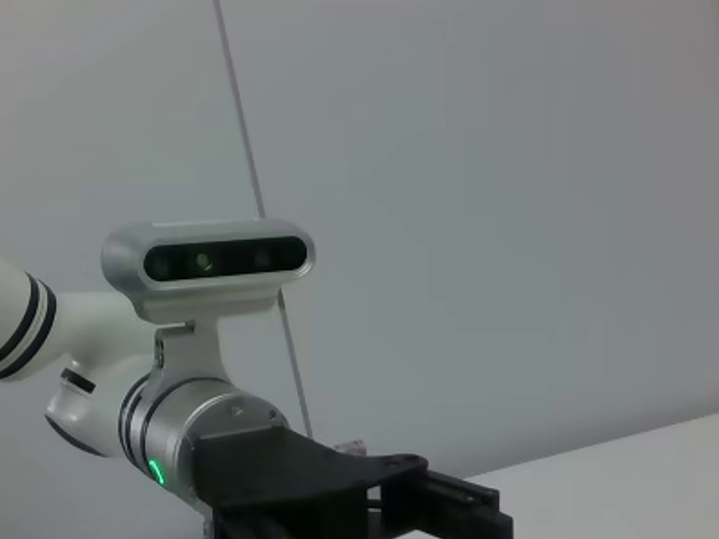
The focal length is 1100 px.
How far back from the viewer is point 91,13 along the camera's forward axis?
0.803 m

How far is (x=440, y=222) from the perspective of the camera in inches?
34.35

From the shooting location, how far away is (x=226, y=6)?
82.6 centimetres

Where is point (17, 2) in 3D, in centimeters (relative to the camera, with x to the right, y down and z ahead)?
(-24.5, -19.1, 79.2)

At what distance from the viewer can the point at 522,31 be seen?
2.865ft

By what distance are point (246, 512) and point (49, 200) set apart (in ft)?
1.546

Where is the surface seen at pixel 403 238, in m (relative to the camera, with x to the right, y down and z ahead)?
(0.035, -0.024, 0.867)

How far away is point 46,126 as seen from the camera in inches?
31.59

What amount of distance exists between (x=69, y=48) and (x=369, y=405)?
0.354 metres

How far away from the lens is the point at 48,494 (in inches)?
32.29

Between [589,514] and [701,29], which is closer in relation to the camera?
[589,514]

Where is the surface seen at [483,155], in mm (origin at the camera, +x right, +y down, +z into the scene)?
(98, -90, 876)

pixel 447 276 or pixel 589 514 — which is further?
pixel 447 276

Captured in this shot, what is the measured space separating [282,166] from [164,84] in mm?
106

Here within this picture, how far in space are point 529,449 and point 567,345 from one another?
0.090 meters

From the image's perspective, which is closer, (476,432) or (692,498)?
(692,498)

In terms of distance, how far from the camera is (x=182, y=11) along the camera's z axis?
817mm

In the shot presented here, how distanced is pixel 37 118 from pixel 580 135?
0.419 meters

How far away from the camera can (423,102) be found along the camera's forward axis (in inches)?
33.96

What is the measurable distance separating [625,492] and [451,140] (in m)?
0.298

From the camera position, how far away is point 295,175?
84.5 cm
